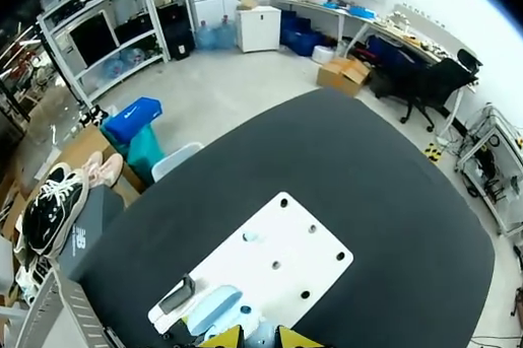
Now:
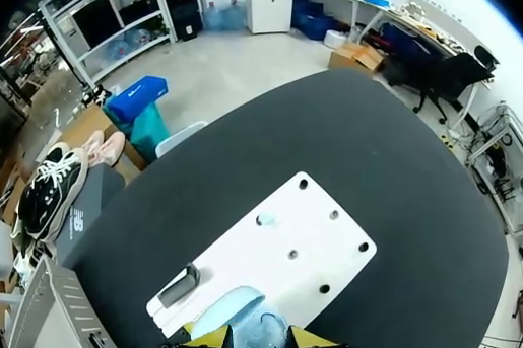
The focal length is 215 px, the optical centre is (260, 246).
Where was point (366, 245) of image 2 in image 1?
[342, 254]
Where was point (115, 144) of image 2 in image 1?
[113, 166]
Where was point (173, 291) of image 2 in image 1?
[171, 300]
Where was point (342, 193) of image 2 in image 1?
[321, 209]
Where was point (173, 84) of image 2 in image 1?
[167, 105]
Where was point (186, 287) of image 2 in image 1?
[183, 296]
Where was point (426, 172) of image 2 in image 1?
[403, 183]
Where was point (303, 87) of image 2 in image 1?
[285, 111]
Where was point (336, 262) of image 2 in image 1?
[315, 270]
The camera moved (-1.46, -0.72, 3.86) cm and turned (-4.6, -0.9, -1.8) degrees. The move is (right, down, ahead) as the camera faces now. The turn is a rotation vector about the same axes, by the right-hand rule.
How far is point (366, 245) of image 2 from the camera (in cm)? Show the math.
In image 1: (342, 254)
Lens distortion: too large to triangulate
Depth by eye ≈ 26.6 cm
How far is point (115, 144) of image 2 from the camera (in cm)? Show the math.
In image 1: (113, 166)
Lens distortion: too large to triangulate
Depth by eye ≈ 56.6 cm
